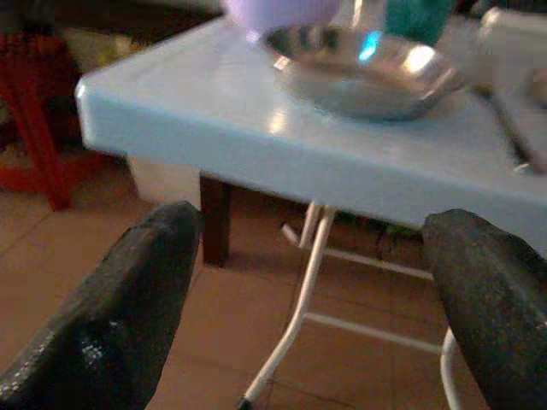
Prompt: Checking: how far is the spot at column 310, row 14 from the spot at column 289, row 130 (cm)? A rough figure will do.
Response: About 19 cm

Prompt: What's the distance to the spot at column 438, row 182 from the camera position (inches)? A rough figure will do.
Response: About 8 in

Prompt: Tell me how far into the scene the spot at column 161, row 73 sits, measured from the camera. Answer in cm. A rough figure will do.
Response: About 27 cm

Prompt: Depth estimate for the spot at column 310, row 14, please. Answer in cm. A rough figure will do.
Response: About 34 cm

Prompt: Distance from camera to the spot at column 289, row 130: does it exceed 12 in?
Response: No

